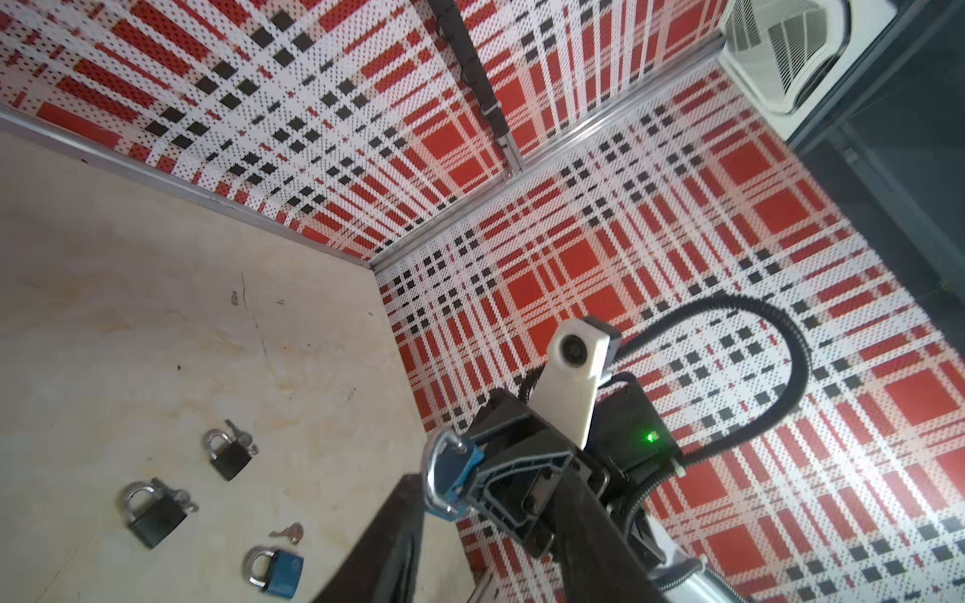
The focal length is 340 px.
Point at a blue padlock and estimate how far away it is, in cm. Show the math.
Location: (279, 583)
Opposite edges: (246, 563), (299, 579)
Size in the image = √((299 - 246)² + (579 - 563)²) = 55 px
Real size ≈ 5.9 cm
Depth = focal length × real size / size in the image = 340 × 5.9 / 55 = 36.5 cm
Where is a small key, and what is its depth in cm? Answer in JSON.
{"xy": [293, 532], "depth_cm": 41.8}
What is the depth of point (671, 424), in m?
0.68
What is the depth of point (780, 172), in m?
0.68
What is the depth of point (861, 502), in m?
0.57
